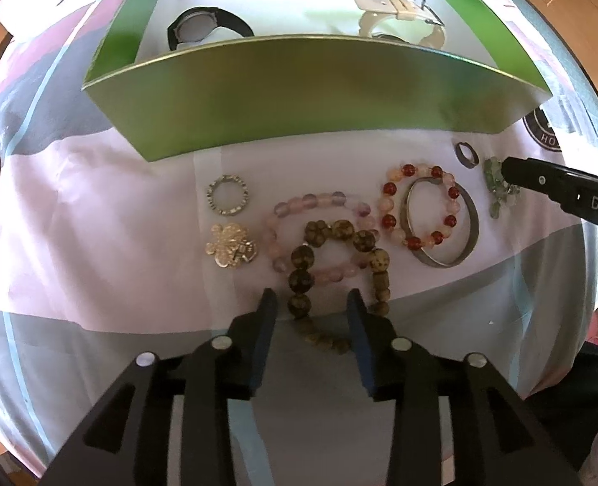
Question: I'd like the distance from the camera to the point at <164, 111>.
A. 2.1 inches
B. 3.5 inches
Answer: B

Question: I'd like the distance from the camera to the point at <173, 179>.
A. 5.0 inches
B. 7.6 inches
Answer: A

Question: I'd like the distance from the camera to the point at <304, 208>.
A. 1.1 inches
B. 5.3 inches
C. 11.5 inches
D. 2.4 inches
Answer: B

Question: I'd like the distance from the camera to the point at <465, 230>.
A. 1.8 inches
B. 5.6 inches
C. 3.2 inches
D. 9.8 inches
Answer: B

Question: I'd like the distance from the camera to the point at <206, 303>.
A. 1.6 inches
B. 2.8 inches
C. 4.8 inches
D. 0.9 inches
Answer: C

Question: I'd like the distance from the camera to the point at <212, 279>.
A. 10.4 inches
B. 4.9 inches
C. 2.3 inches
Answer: B

